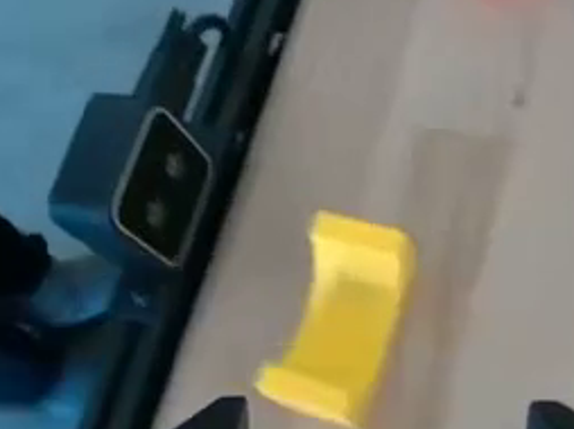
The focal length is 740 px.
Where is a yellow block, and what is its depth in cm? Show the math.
Position in the image: (322, 382)
Endpoints: (306, 414), (372, 224)
Size in pixels = √((372 - 306)² + (414 - 224)²) = 201 px
Real size ≈ 6.2 cm
Depth = focal length · real size / size in pixels = 740 · 6.2 / 201 = 22.8 cm
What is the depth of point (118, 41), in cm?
116.3
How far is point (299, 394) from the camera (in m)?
0.22
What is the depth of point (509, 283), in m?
0.24
